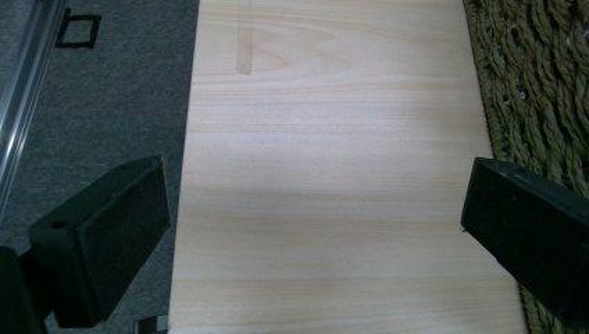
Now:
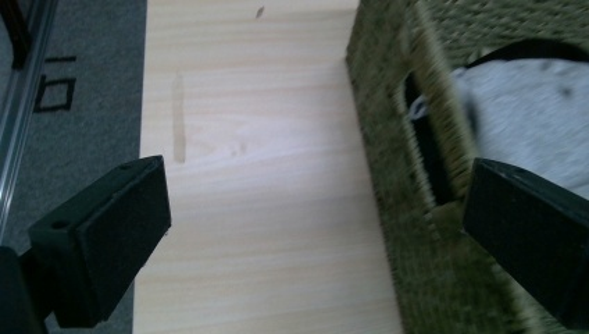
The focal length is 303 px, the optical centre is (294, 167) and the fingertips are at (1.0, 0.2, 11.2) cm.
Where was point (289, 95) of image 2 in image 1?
[388, 10]
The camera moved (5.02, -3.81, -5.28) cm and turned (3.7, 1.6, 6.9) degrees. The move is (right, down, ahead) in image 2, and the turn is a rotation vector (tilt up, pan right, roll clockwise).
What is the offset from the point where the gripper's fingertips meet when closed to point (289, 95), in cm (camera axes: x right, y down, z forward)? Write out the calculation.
In image 1: (388, 10)
Lens distortion: small
With the camera's turn undone = (388, 10) rotated by (-3.7, -1.6, -6.9) degrees = (358, 26)
Parallax in x = 358 - 289 = 69 px
Pixels from centre = 358 - 294 = 64 px
Depth = (focal length * move right - pixels from centre * move ahead) / parallax = (303 * 5.02 - 64 * (-5.28)) / 69 = (1521.06 - (-337.92)) / 69 = 1858.98 / 69 = 26.9 cm
Right of the camera = (x - centre x) * depth / focal length = (289 - 294) * 26.9 / 303 = -0.4 cm
Down from the camera = (y - centre y) * depth / focal length = (95 - 167) * 26.9 / 303 = -6.4 cm
From the fingertips = (right, down, depth) - fingertips = (-0.4, -6.4, 26.9) - (1.0, 0.2, 11.2) = (-1.4, -6.6, 15.7) cm
Between the fingers? no
